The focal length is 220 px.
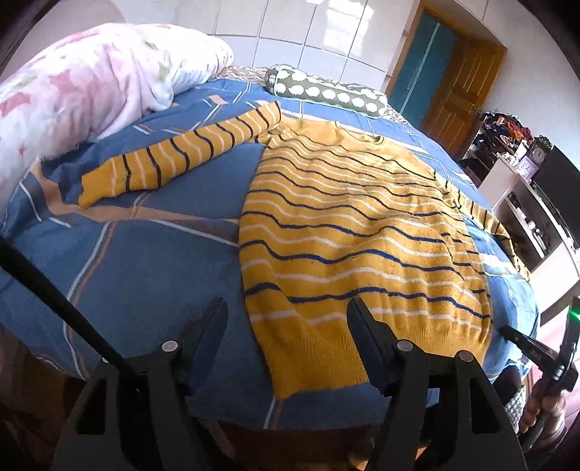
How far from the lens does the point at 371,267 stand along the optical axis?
0.200m

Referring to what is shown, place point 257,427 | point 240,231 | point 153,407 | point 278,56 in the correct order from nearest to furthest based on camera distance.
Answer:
point 153,407
point 257,427
point 240,231
point 278,56

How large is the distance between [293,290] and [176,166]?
20.5 cm

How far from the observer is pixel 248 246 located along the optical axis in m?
0.188

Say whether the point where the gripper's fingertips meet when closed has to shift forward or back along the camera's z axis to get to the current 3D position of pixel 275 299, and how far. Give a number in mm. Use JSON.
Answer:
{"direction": "forward", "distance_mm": 26}

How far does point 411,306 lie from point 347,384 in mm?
109

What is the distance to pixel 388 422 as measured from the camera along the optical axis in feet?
0.135

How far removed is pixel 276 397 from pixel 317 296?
8.8 centimetres

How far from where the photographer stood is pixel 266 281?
0.165m

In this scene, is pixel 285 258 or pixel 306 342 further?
pixel 285 258

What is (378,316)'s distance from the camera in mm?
176

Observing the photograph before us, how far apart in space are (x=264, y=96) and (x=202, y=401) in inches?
27.34

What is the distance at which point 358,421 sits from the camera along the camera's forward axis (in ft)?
0.451

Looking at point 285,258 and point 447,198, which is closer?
point 285,258

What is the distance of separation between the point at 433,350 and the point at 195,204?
0.296 m

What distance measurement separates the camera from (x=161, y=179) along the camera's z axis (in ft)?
0.746

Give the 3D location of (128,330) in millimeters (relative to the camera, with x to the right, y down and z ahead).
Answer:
(-118, 64, 124)

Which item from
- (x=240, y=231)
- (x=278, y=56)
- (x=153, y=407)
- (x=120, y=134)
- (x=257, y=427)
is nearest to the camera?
(x=153, y=407)

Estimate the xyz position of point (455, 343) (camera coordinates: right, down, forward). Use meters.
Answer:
(0.188, 0.112, 0.180)

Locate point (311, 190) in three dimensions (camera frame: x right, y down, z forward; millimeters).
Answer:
(30, -68, 280)

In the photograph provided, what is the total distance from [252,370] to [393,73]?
3.180m

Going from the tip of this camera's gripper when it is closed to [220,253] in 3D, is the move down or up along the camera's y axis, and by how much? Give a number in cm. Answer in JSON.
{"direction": "up", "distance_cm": 2.7}

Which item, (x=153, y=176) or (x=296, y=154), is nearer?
(x=153, y=176)

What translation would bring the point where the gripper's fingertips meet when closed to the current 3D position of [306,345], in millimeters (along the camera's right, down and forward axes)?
(13, 36, 14)

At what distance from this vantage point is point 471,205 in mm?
407

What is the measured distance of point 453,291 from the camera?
0.208 meters

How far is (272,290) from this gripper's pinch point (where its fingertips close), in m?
0.032
